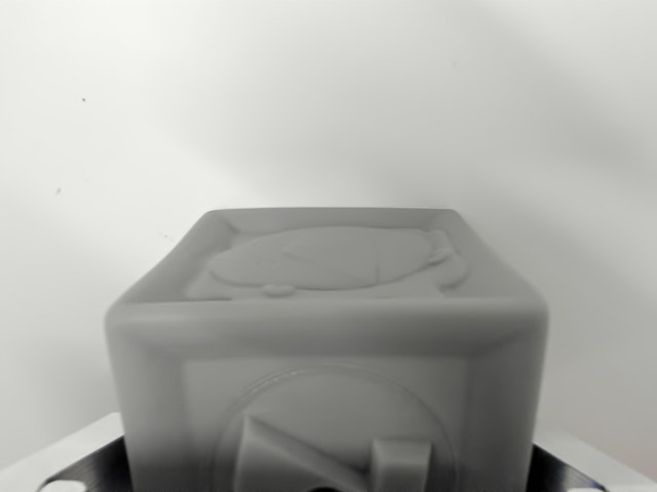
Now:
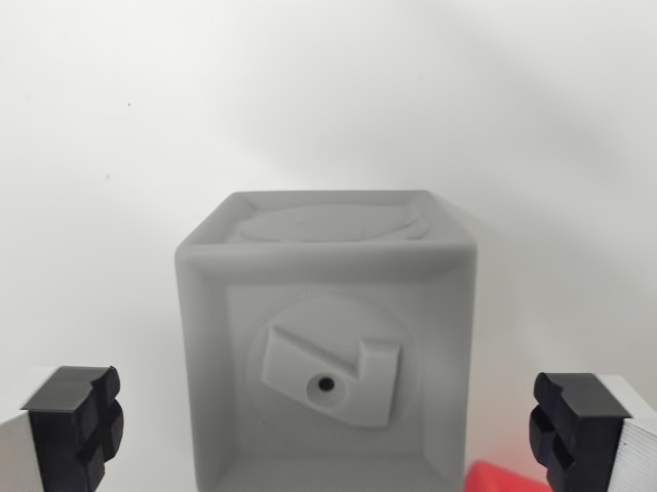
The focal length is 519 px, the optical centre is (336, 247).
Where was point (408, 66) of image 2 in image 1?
[435, 54]
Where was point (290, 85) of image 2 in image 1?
[284, 78]
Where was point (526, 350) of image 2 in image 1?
[573, 406]
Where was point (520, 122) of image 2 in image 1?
[577, 127]
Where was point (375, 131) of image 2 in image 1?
[391, 137]
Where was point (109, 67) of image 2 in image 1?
[55, 53]
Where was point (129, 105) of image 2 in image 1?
[82, 101]
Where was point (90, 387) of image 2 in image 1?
out of view
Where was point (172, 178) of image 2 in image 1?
[137, 194]
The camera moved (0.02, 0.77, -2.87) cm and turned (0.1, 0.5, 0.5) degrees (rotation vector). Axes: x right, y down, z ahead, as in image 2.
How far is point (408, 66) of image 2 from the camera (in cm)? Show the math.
In image 1: (435, 54)
Lens distortion: small
With the camera's turn undone = (435, 54) rotated by (-0.1, -0.5, -0.5) degrees = (429, 55)
Parallax in x = 429 − 408 = 21 px
Pixels from centre = 429 − 336 = 93 px
Depth = (focal length × move right − pixels from centre × move ahead) ÷ parallax = (519 × 0.02 − 93 × (-2.87)) ÷ 21 = (10.38 − (-266.91)) ÷ 21 = 277.29 ÷ 21 = 13.2 cm
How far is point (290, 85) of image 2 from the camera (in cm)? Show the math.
In image 1: (284, 78)
Lens distortion: small
With the camera's turn undone = (284, 78) rotated by (-0.1, -0.5, -0.5) degrees = (278, 79)
Parallax in x = 278 − 290 = -12 px
Pixels from centre = 278 − 336 = -58 px
Depth = (focal length × move right − pixels from centre × move ahead) ÷ parallax = (519 × 0.02 − (-58) × (-2.87)) ÷ (-12) = (10.38 − 166.46) ÷ (-12) = -156.08 ÷ (-12) = 13.0 cm
